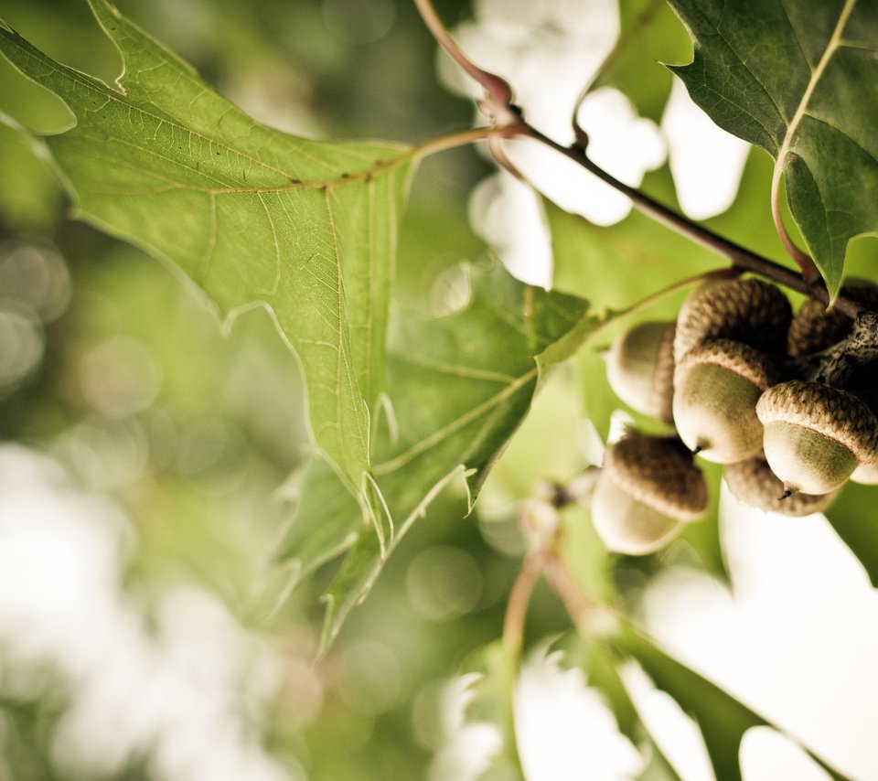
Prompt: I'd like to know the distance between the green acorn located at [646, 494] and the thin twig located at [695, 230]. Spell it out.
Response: four centimetres

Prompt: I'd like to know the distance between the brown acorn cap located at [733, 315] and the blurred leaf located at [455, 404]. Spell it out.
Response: five centimetres

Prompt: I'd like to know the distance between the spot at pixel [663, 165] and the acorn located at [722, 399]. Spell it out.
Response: ten centimetres

